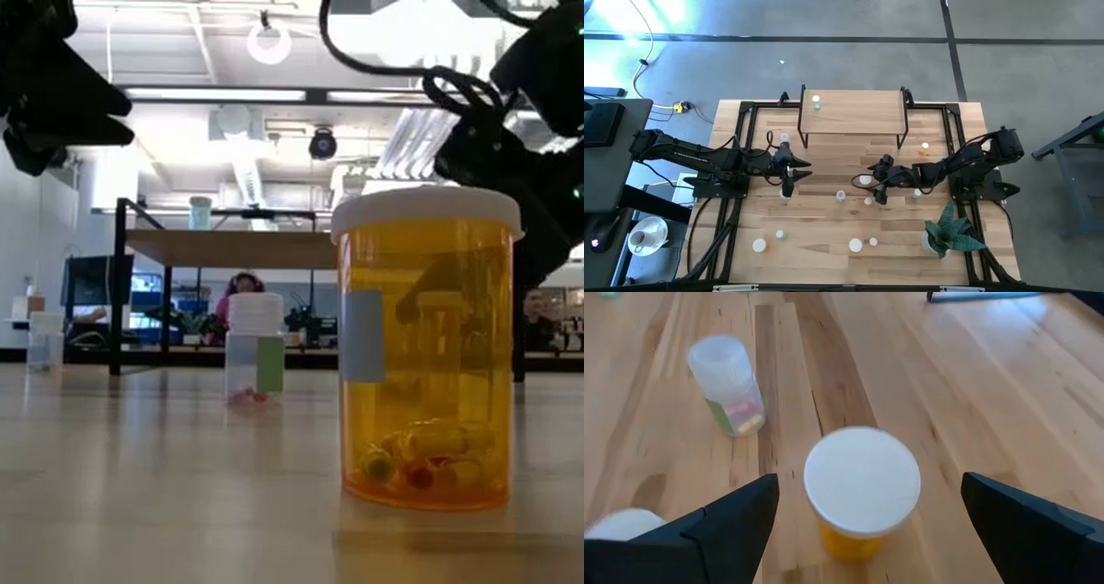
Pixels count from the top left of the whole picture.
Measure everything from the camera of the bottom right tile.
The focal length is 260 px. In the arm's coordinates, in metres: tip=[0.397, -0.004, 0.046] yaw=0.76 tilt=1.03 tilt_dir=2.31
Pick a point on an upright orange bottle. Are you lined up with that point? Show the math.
Upright orange bottle: pixel (861, 483)
Where the gripper would land if lowered vertically: (873, 483)
Error right in the picture ≈ -0.006 m
Error up in the picture ≈ -0.006 m
Picture right, in the arm's axes = (cos(yaw), sin(yaw)) = (cos(0.76), sin(0.76)) = (0.725, 0.689)
Picture up, in the arm's axes = (-sin(yaw), cos(yaw)) = (-0.689, 0.725)
Move = error right × picture right + error up × picture up = -0.006 × (0.725, 0.689) + (-0.006) × (-0.689, 0.725) = (0.000, -0.008) m
New position = tip + move = (0.397, -0.004) + (0.000, -0.008) = (0.397, -0.012) m
Distance to move = √(0.000² + (-0.008)²) = 0.008 m
Lined up (within 0.02 m)? 0.008 < 0.02, so yes
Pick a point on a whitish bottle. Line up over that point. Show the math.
Whitish bottle: pixel (730, 384)
Where the gripper would land if lowered vertically: (873, 483)
Error right in the picture ≈ -0.079 m
Error up in the picture ≈ 0.065 m
Picture right, in the arm's axes = (cos(yaw), sin(yaw)) = (cos(0.76), sin(0.76)) = (0.725, 0.689)
Picture up, in the arm's axes = (-sin(yaw), cos(yaw)) = (-0.689, 0.725)
Move = error right × picture right + error up × picture up = -0.079 × (0.725, 0.689) + 0.065 × (-0.689, 0.725) = (-0.102, -0.007) m
New position = tip + move = (0.397, -0.004) + (-0.102, -0.007) = (0.295, -0.011) m
Distance to move = √((-0.102)² + (-0.007)²) = 0.102 m
Lined up already (within 0.02 m)? 0.102 ≥ 0.02, so no
